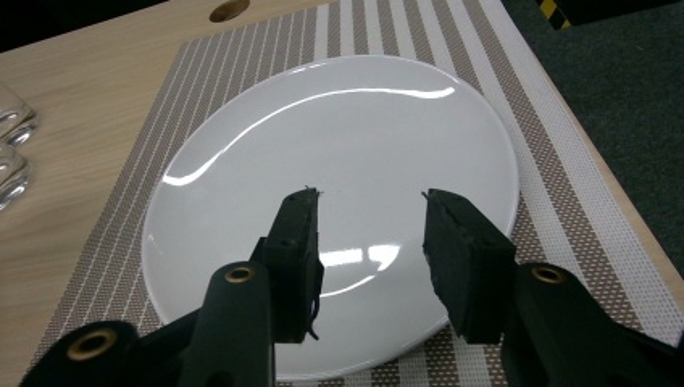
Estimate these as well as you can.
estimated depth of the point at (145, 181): 9.9 inches
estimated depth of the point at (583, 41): 41.5 inches
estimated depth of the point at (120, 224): 9.1 inches
